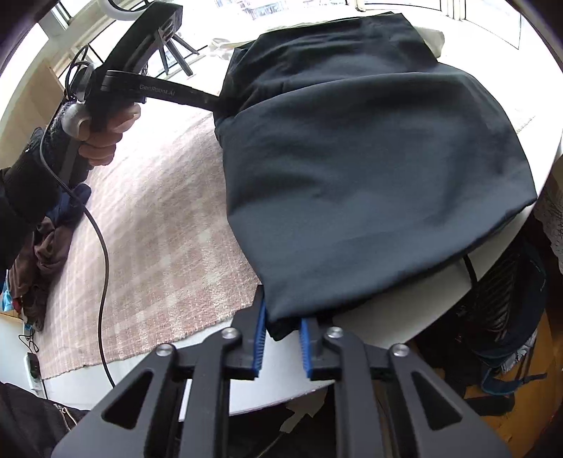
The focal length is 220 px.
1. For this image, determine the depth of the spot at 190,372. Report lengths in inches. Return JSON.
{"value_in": 2.4}
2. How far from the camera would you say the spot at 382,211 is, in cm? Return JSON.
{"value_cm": 10.7}
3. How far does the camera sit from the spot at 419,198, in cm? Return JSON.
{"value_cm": 10.4}
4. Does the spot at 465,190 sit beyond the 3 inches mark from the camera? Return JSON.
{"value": true}
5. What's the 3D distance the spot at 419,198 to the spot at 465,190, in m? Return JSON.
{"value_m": 0.035}
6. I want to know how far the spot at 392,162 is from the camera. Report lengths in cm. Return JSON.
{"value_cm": 11.3}
